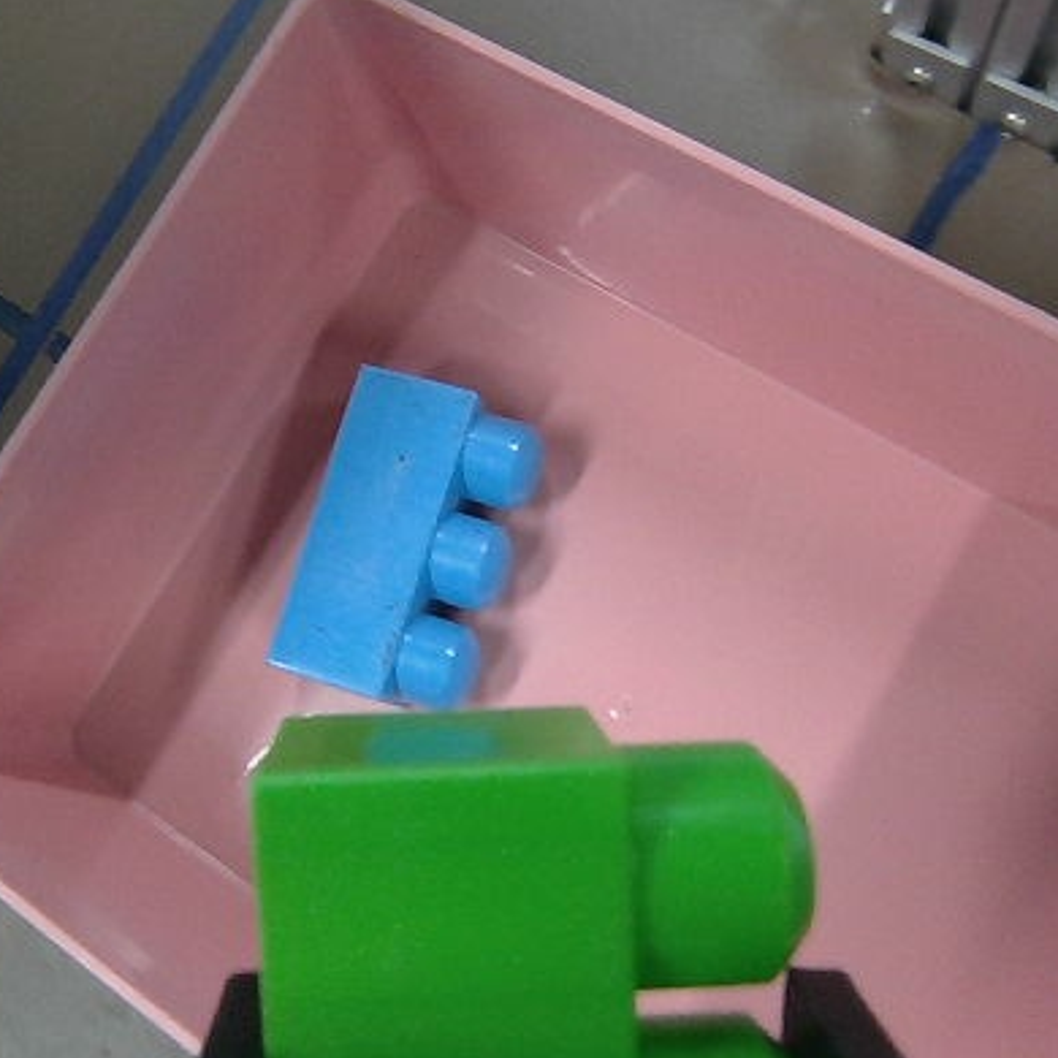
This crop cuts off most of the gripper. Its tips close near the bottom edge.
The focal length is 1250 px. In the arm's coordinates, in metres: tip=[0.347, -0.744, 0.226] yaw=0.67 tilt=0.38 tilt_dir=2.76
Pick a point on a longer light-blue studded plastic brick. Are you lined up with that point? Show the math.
Longer light-blue studded plastic brick: pixel (397, 546)
Spot straight below the gripper: (537, 1043)
Offset right in the image ≈ -0.061 m
Offset up in the image ≈ 0.116 m
Image right, in the arm's axes = (cos(yaw), sin(yaw)) = (cos(0.67), sin(0.67)) = (0.784, 0.621)
Image up, in the arm's axes = (-sin(yaw), cos(yaw)) = (-0.621, 0.784)
Move = offset right × image right + offset up × image up = -0.061 × (0.784, 0.621) + 0.116 × (-0.621, 0.784) = (-0.120, 0.053) m
New position = tip + move = (0.347, -0.744) + (-0.120, 0.053) = (0.227, -0.691) m
Distance to move = √((-0.120)² + 0.053²) = 0.131 m
Lined up (within 0.02 m)? 0.131 ≥ 0.02, so no
